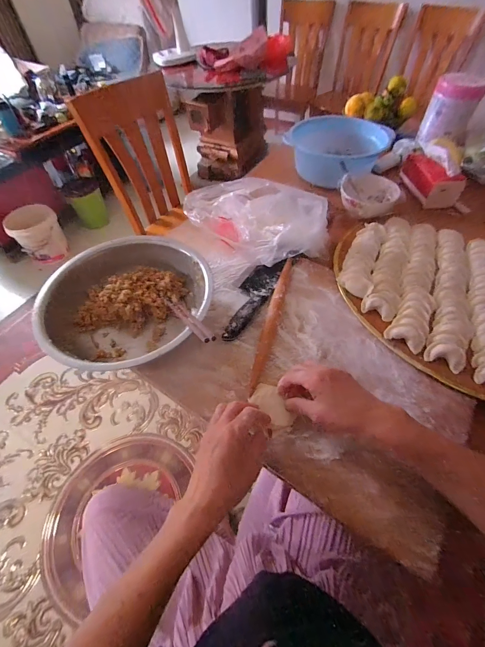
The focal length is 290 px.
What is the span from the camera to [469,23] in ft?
4.57

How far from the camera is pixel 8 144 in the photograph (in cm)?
152.4

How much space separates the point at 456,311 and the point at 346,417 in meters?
0.32

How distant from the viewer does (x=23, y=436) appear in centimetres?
115.1

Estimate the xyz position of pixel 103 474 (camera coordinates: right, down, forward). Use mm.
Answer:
(-509, 553, 1049)

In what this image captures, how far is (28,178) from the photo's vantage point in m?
1.62

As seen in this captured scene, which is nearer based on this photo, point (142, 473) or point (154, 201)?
point (142, 473)

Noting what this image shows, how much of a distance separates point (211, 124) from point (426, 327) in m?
2.06

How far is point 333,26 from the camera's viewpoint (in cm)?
185.6

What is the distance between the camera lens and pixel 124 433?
3.686ft

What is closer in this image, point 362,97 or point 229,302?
point 229,302

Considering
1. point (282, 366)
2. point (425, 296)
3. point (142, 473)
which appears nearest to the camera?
point (282, 366)

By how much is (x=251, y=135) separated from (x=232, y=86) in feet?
0.96

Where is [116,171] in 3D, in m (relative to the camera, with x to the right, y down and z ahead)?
(-0.480, -0.579, 1.088)

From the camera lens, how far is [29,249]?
1.64 m

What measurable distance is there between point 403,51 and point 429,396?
223.6 centimetres

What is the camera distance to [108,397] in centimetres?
121.7

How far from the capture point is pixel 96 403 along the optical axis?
1.21 m

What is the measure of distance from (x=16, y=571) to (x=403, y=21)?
3.07m

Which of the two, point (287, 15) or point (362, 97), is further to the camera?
point (287, 15)

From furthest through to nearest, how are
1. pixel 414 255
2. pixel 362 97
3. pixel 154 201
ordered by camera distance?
pixel 154 201
pixel 362 97
pixel 414 255

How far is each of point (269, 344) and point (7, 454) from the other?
1.25 meters

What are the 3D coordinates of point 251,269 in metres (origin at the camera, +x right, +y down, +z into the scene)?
(0.019, -0.111, 0.589)
